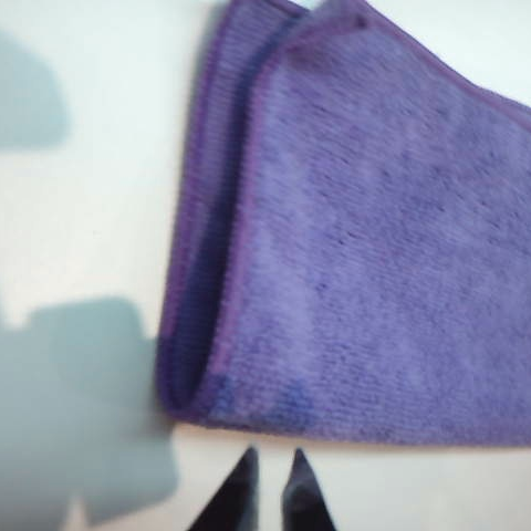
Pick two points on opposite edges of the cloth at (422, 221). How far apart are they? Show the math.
Real size ≈ 14.1 cm
Edges: (409, 444), (432, 54)
Size in the image = √((432 - 409)² + (444 - 54)²) = 391 px
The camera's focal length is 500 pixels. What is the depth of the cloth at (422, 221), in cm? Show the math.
Depth = focal length × real size / size in the image = 500 × 14.1 / 391 = 18.0 cm
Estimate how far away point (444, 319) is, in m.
0.197
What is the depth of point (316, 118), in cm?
16.0
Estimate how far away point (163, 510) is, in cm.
15.5
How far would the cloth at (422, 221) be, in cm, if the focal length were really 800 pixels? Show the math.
Depth = focal length × real size / size in the image = 800 × 14.1 / 391 = 28.8 cm
